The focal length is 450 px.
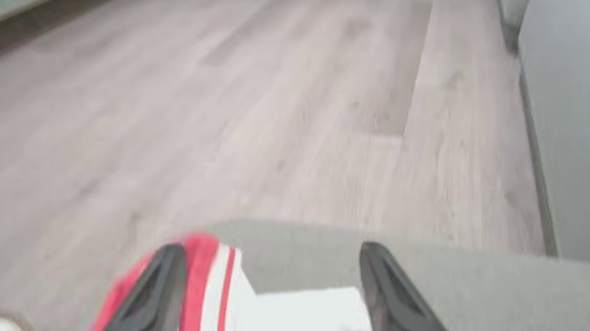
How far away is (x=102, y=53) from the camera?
1696 millimetres

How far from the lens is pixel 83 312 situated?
724 mm

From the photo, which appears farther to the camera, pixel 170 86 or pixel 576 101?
pixel 170 86

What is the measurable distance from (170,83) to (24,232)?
0.71 metres

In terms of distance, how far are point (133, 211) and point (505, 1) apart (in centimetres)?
142.8

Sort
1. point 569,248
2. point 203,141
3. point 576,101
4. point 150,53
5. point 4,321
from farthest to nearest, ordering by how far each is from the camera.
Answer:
point 150,53
point 203,141
point 576,101
point 569,248
point 4,321

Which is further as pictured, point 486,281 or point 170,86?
point 170,86

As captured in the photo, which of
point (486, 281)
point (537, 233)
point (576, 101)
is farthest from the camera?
point (537, 233)

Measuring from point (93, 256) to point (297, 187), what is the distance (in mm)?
450

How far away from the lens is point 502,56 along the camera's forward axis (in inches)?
61.62

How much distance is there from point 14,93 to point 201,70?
0.62 m

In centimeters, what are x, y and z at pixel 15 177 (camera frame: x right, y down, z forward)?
(-69.0, 2.7, 105.9)

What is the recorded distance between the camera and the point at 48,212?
947 mm

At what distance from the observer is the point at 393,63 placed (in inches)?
60.55

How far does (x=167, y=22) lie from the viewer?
1950mm

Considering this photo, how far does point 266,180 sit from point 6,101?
38.16 inches

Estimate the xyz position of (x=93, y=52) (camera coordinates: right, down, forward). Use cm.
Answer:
(-76.5, -42.9, 169.8)

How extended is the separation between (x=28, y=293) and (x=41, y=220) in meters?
0.21

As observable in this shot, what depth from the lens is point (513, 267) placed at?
0.30m

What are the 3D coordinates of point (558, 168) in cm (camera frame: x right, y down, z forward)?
(43.4, 0.6, 75.2)

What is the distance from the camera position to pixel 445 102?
4.291 ft

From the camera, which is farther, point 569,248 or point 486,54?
point 486,54

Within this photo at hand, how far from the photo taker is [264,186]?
1.01 m
